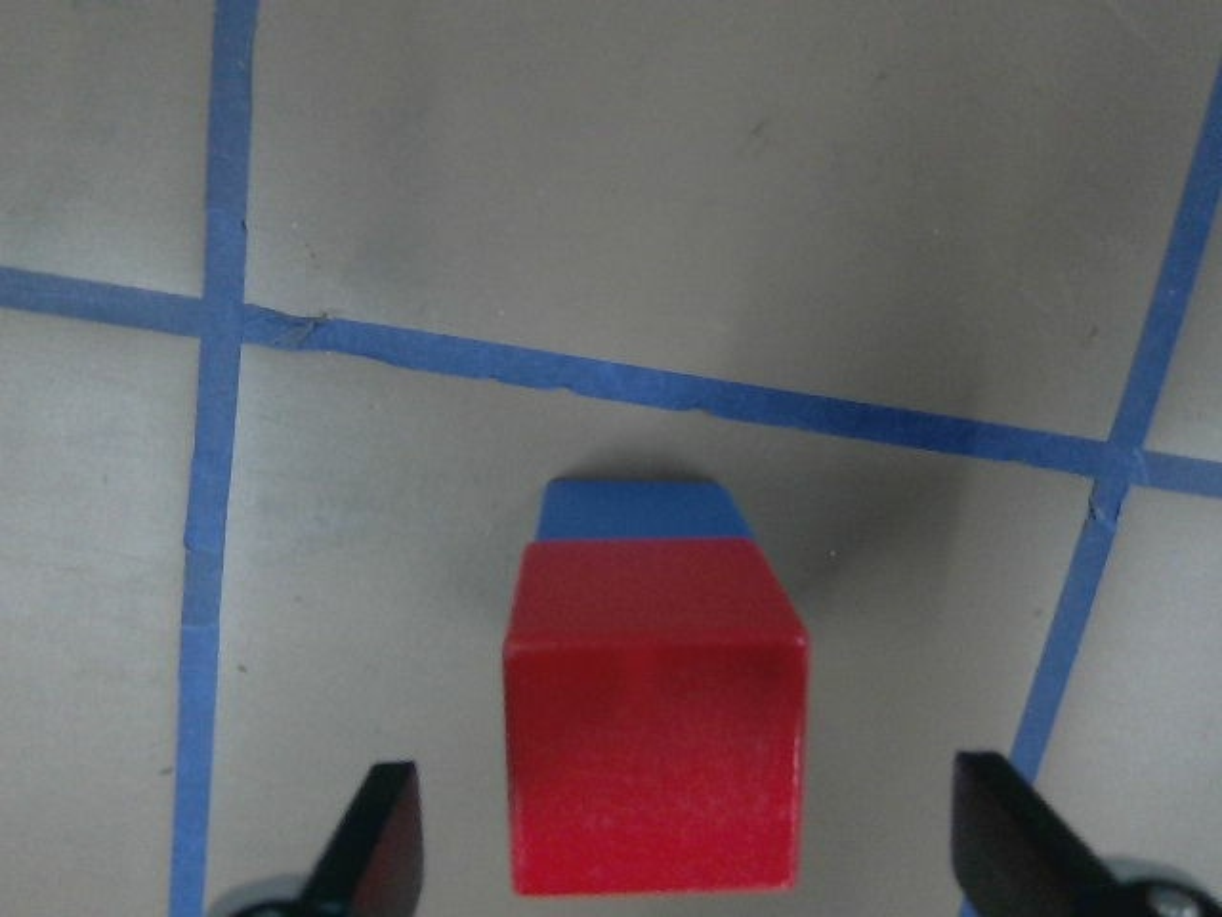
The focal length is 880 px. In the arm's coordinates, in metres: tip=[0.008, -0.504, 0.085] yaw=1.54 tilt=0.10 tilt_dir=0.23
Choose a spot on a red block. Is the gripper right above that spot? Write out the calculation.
Red block: at (653, 717)
Going straight down, the gripper lands at: (682, 784)
Error right in the image: about -0.006 m
Error up in the image: about 0.019 m
Image right, in the arm's axes = (cos(yaw), sin(yaw)) = (cos(1.54), sin(1.54)) = (0.031, 1.000)
Image up, in the arm's axes = (-sin(yaw), cos(yaw)) = (-1.000, 0.031)
Move = error right * image right + error up * image up = -0.006 * (0.031, 1.000) + 0.019 * (-1.000, 0.031) = (-0.019, -0.005) m
Goal = tip + move = (0.008, -0.504) + (-0.019, -0.005) = (-0.011, -0.509) m
Length of the move = sqrt((-0.019)^2 + (-0.005)^2) = 0.01965 m
Lined up (within 0.02 m)? 0.01965 < 0.02, so yes
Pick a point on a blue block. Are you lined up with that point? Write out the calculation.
Blue block: at (638, 507)
Going straight down, the gripper lands at: (682, 784)
Error right in the image: about -0.004 m
Error up in the image: about 0.036 m
Image right, in the arm's axes = (cos(yaw), sin(yaw)) = (cos(1.54), sin(1.54)) = (0.031, 1.000)
Image up, in the arm's axes = (-sin(yaw), cos(yaw)) = (-1.000, 0.031)
Move = error right * image right + error up * image up = -0.004 * (0.031, 1.000) + 0.036 * (-1.000, 0.031) = (-0.036, -0.003) m
Goal = tip + move = (0.008, -0.504) + (-0.036, -0.003) = (-0.028, -0.507) m
Length of the move = sqrt((-0.036)^2 + (-0.003)^2) = 0.036 m
Lined up (within 0.02 m)? 0.036 >= 0.02, so no
